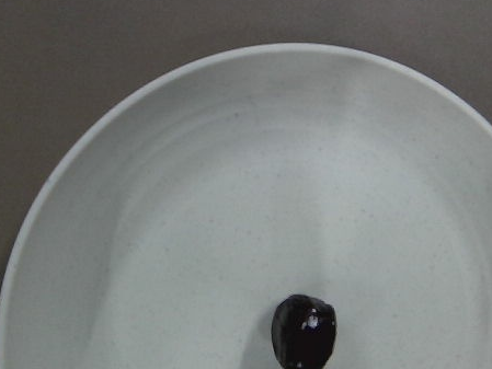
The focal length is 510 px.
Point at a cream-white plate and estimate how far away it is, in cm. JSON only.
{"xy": [102, 216], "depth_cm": 18.2}
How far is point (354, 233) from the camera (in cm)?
19.8
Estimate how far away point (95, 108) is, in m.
0.20
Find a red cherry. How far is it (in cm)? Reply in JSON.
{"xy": [305, 334], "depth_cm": 17.3}
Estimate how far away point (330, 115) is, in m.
0.19
